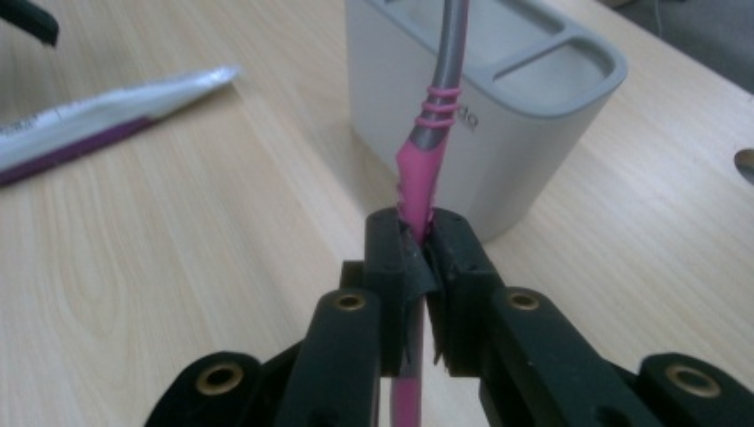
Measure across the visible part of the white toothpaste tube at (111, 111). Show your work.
Real size: about 3.1 cm
Edge pixels: (104, 93), (122, 137)
Size in the image = sqrt((122 - 104)^2 + (137 - 93)^2) = 48 px
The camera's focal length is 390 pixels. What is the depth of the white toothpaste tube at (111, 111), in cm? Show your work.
Depth = focal length * real size / size in the image = 390 * 3.1 / 48 = 25.2 cm
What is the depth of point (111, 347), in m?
0.204
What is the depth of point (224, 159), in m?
0.277
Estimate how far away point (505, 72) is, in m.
0.169
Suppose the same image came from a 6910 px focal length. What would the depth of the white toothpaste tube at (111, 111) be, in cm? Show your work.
Depth = focal length * real size / size in the image = 6910 * 3.1 / 48 = 446.3 cm
